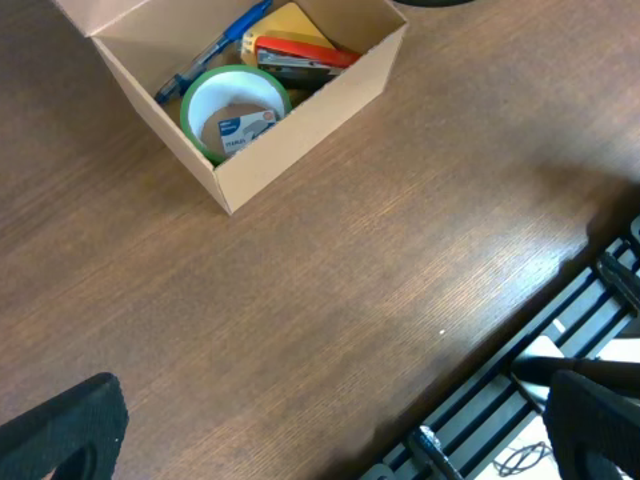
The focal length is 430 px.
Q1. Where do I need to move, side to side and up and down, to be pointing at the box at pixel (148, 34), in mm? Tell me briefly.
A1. 148 mm left and 70 mm up should do it.

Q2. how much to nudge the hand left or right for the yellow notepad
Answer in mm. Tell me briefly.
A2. Should be 50 mm left.

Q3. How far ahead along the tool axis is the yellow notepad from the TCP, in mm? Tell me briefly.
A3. About 390 mm, forward only.

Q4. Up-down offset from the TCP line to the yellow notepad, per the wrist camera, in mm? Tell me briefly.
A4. 75 mm up in the wrist view.

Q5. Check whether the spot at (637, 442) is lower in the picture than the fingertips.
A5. Yes.

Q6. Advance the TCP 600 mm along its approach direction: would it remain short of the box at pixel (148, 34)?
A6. no

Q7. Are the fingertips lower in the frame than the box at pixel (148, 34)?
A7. Yes.

